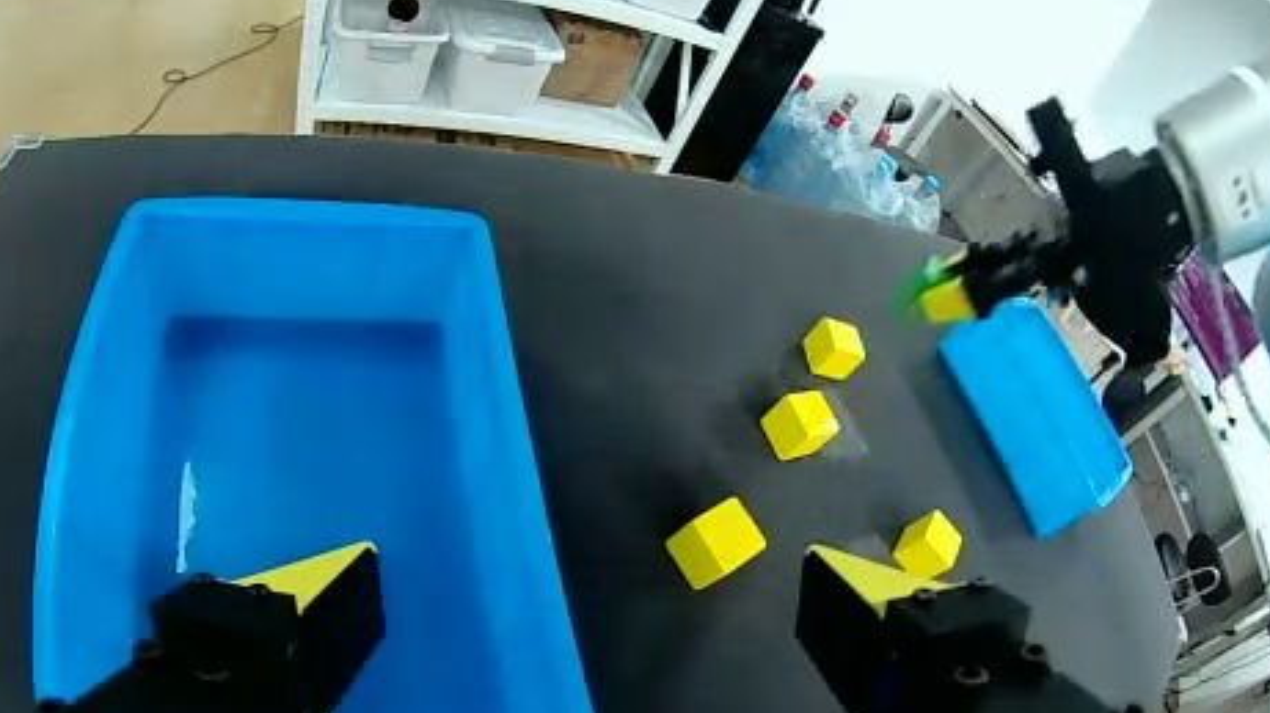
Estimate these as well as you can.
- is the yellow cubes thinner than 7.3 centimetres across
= Yes.
